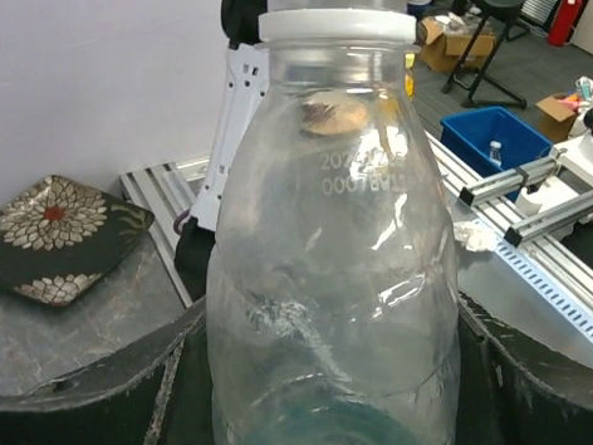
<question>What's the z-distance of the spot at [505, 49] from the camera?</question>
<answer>3403 mm</answer>
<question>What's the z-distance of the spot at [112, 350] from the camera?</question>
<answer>597 mm</answer>
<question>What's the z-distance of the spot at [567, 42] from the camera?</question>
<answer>3627 mm</answer>
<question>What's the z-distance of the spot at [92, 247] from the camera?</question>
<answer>696 mm</answer>
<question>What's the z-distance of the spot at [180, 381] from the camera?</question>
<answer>86 mm</answer>
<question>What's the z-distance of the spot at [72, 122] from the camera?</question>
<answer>728 mm</answer>
